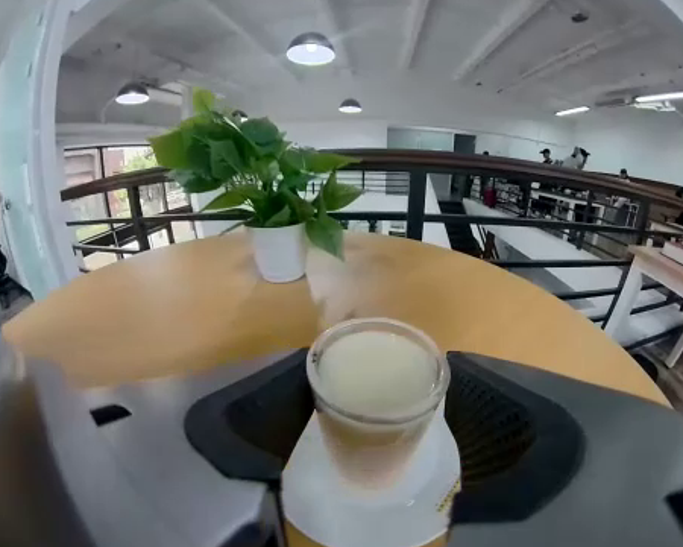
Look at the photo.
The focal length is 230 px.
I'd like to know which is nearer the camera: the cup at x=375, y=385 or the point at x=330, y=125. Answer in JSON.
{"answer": "cup at x=375, y=385"}
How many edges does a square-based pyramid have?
A square-based pyramid has eight edges.
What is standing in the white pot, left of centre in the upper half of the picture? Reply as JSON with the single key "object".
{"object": "leafy green plant"}
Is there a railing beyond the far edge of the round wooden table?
Yes, a dark railing runs beyond the far edge of the table.
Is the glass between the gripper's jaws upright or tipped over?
The glass is upright.
